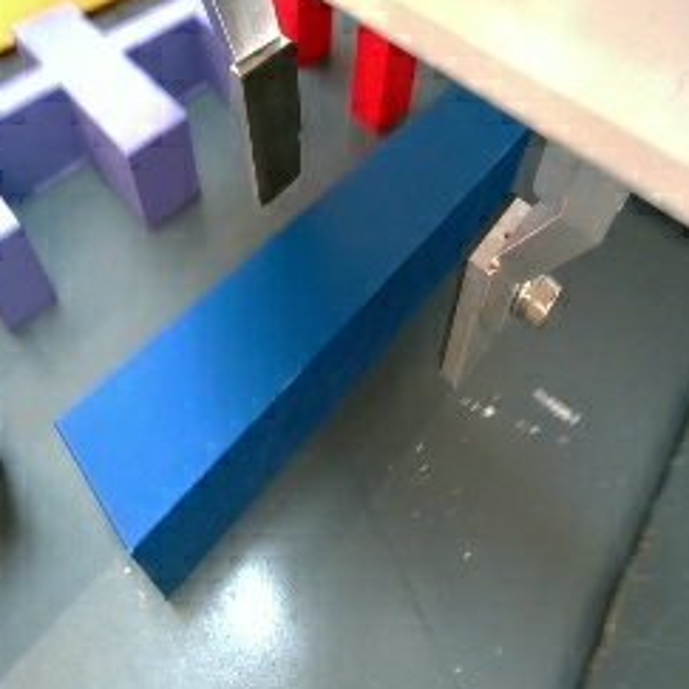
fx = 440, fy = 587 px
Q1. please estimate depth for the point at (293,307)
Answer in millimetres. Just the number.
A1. 139

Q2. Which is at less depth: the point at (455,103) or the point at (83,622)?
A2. point at (83,622)

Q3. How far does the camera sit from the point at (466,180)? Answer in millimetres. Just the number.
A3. 174

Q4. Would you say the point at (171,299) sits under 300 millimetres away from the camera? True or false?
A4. True.

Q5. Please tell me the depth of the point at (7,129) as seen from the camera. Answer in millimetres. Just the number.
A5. 185

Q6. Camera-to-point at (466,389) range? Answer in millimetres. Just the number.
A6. 175

